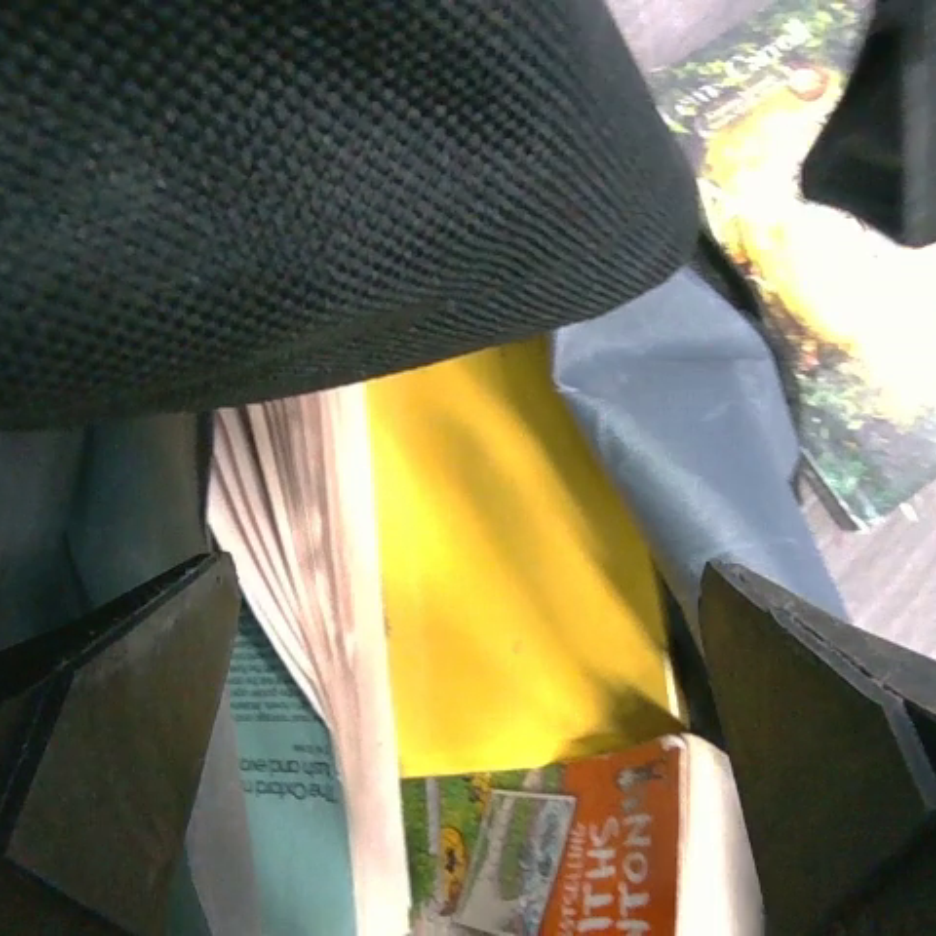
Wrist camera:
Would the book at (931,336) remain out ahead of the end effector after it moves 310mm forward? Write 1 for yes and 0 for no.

0

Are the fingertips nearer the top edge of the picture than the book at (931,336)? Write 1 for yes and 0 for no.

0

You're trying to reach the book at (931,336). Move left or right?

Right

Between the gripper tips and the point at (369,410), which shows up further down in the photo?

The gripper tips

